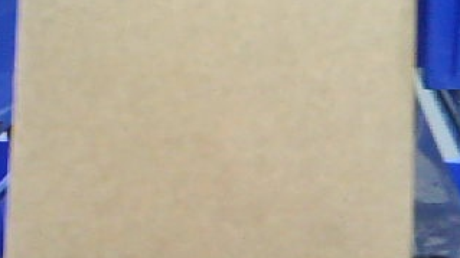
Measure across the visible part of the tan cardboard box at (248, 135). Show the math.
True size ≈ 4.8 cm
Edges: (13, 133), (413, 138)
Size in the image = √((413 - 13)² + (138 - 133)²) = 400 px
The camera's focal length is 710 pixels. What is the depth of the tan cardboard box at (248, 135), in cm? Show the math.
Depth = focal length · true size / size in the image = 710 · 4.8 / 400 = 8.5 cm
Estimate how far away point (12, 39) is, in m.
0.612
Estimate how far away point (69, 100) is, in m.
0.086
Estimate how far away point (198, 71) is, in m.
0.086
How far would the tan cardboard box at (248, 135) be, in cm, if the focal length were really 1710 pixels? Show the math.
Depth = focal length · true size / size in the image = 1710 · 4.8 / 400 = 20.5 cm
